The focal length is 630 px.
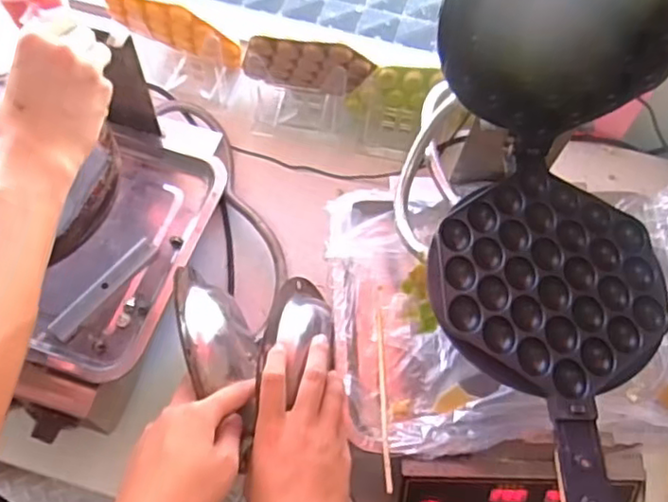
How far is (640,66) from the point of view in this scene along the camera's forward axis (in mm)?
490

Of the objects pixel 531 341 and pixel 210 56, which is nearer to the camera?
pixel 531 341

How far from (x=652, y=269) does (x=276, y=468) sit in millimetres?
339

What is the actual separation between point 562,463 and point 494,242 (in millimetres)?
177

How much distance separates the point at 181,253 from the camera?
0.62 metres

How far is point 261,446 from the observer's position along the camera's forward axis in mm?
465

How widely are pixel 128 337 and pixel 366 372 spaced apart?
9.01 inches

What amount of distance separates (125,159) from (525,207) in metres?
0.43

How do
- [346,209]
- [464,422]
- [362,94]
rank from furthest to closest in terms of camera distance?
1. [362,94]
2. [346,209]
3. [464,422]

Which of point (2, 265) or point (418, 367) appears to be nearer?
point (2, 265)

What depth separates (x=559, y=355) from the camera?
0.48 meters

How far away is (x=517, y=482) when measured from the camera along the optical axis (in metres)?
0.56

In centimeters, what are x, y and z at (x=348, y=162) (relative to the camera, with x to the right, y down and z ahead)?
(1.9, -11.6, 81.9)

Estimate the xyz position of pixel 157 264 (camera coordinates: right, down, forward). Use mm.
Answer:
(-176, 14, 624)

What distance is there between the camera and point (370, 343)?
0.59 m

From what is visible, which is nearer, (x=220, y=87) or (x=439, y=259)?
(x=439, y=259)

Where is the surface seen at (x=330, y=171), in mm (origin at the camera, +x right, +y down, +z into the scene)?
(-4, -102, 807)

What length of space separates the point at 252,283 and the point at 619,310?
0.40 m

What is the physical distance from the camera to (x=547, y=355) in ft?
1.56

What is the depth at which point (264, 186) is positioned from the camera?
0.79 m

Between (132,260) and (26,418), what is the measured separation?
18.1cm

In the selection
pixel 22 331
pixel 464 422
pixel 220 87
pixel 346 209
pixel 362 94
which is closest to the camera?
pixel 22 331

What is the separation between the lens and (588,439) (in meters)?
0.45
